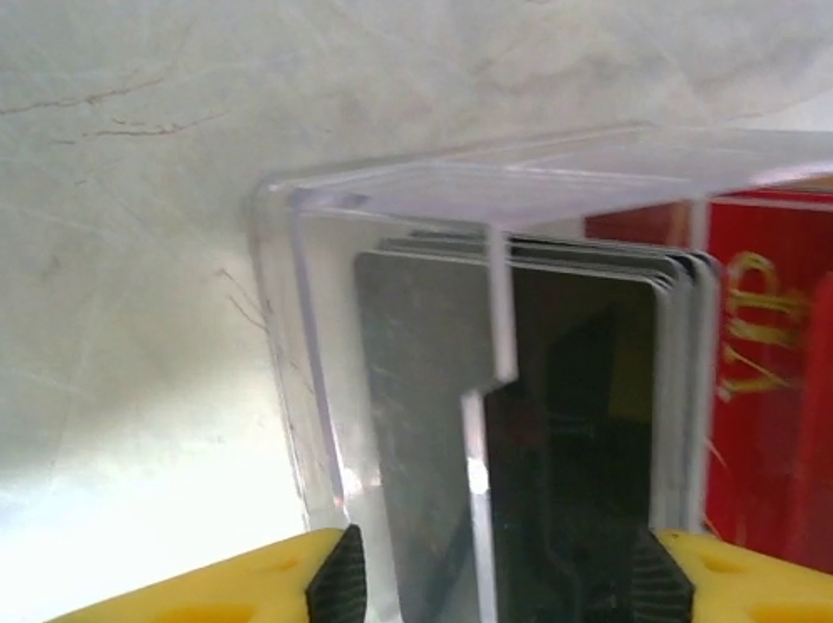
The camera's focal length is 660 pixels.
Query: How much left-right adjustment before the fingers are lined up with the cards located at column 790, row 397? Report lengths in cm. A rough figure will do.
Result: right 5 centimeters
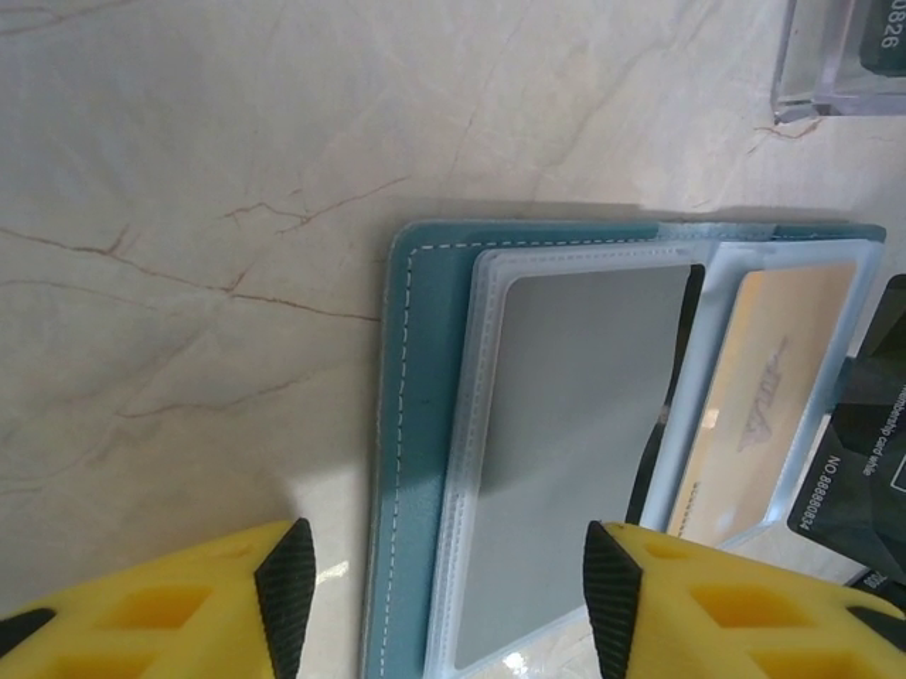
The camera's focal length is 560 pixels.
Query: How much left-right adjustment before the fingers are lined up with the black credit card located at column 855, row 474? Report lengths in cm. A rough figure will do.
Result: right 12 centimeters
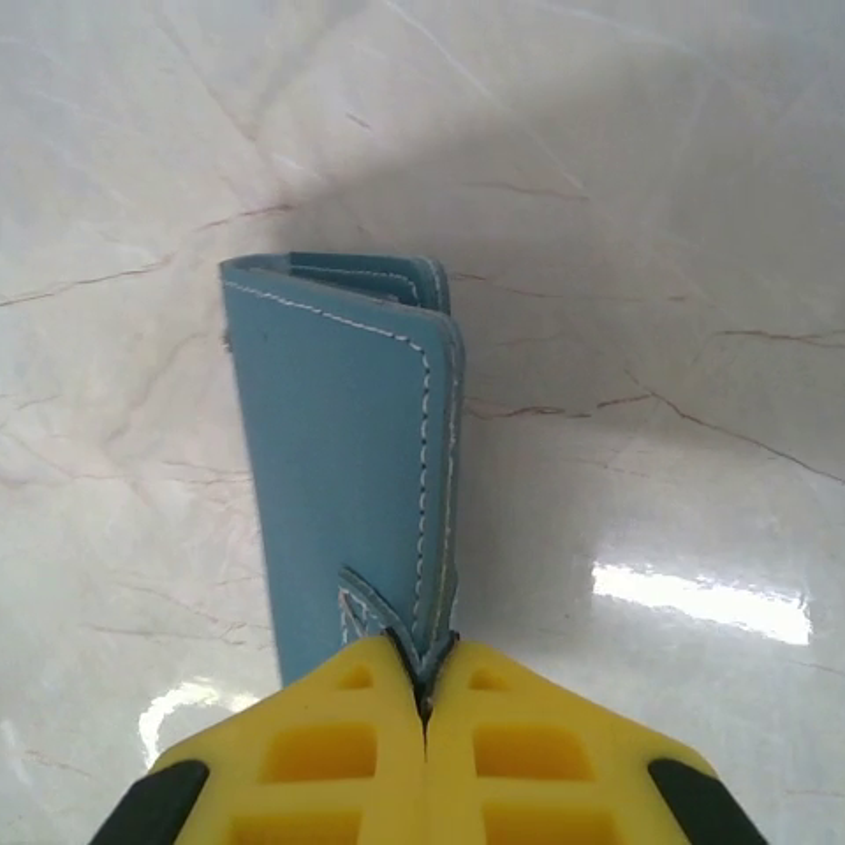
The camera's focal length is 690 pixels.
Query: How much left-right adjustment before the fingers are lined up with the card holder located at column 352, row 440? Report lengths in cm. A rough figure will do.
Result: left 1 centimeter
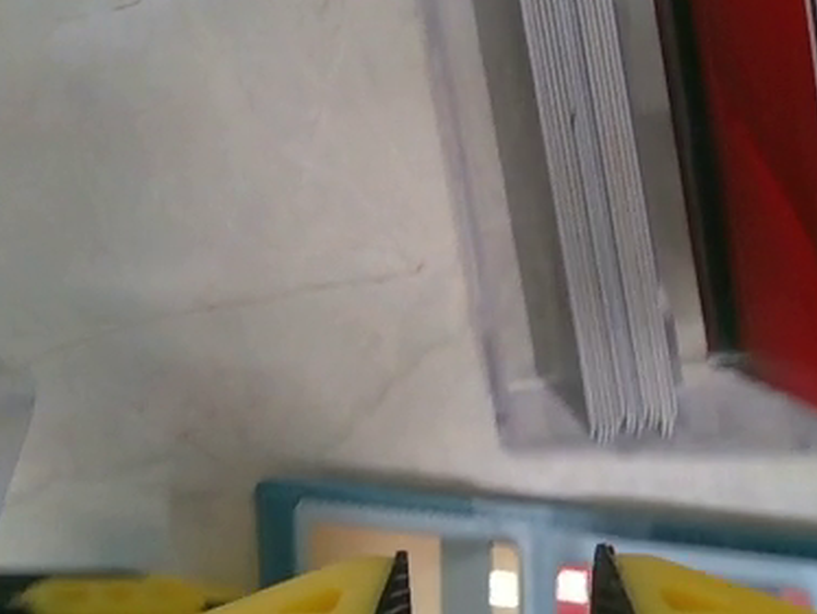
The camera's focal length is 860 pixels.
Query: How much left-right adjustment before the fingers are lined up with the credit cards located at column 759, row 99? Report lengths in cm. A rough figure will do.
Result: right 4 centimeters
